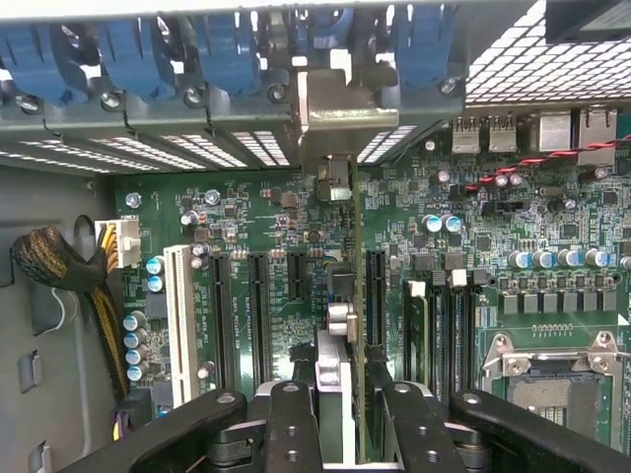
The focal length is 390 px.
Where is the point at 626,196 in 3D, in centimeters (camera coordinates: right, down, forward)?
(16.4, -2.4, 20.1)

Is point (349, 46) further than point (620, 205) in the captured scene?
No

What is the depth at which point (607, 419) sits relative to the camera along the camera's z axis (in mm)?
209

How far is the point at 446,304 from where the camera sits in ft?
0.665

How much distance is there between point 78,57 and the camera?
0.282 feet

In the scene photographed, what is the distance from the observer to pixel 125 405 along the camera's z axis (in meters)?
0.199

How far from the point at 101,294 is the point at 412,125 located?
0.532 feet

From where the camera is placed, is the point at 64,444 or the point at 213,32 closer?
the point at 213,32

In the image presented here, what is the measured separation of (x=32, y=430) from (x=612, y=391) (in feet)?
0.912

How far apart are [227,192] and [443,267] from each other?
0.119m

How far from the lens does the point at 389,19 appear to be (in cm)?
8.3

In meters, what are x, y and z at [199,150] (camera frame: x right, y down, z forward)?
(-0.040, -0.032, 0.134)

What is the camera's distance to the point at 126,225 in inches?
7.42

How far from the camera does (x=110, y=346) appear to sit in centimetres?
19.9

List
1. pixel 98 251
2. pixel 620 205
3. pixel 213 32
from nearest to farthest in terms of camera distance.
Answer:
pixel 213 32
pixel 98 251
pixel 620 205

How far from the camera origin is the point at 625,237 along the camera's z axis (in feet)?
0.665

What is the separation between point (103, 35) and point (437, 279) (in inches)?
6.35
